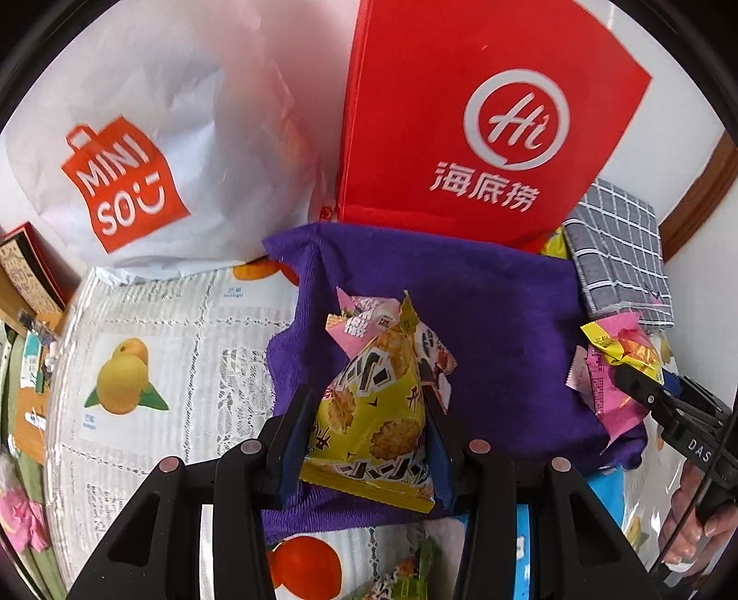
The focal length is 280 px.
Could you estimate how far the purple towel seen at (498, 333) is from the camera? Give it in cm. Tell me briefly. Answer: The purple towel seen at (498, 333) sits 22.7 centimeters from the camera.
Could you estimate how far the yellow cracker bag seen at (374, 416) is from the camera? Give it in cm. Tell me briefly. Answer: The yellow cracker bag seen at (374, 416) sits 8.1 centimeters from the camera.
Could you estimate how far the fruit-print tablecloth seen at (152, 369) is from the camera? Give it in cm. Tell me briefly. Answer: The fruit-print tablecloth seen at (152, 369) sits 16.9 centimeters from the camera.
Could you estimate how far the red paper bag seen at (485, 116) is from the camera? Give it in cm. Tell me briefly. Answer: The red paper bag seen at (485, 116) sits 13.5 centimeters from the camera.
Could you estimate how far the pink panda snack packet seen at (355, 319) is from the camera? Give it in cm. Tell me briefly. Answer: The pink panda snack packet seen at (355, 319) sits 16.1 centimeters from the camera.
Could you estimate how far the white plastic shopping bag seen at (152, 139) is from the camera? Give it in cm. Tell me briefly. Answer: The white plastic shopping bag seen at (152, 139) sits 9.5 centimeters from the camera.
